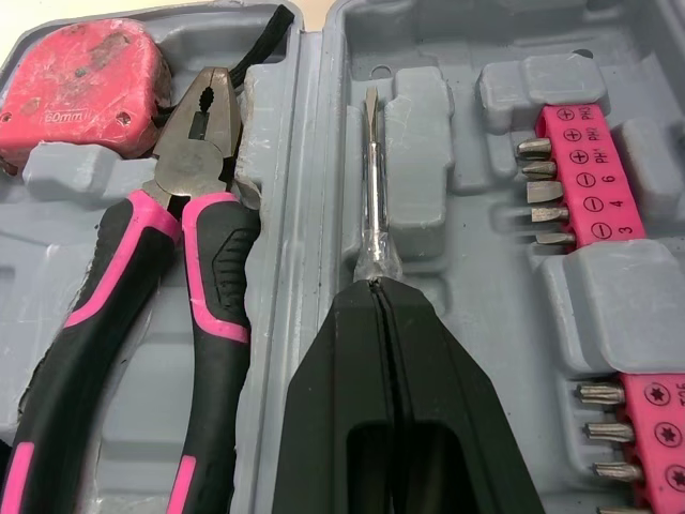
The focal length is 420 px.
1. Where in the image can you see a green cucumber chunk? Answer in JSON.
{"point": null}
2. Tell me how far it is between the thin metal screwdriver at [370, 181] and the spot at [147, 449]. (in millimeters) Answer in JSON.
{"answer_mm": 93}
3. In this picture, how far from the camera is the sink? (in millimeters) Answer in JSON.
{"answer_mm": null}
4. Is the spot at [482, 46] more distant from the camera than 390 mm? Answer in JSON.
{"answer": false}
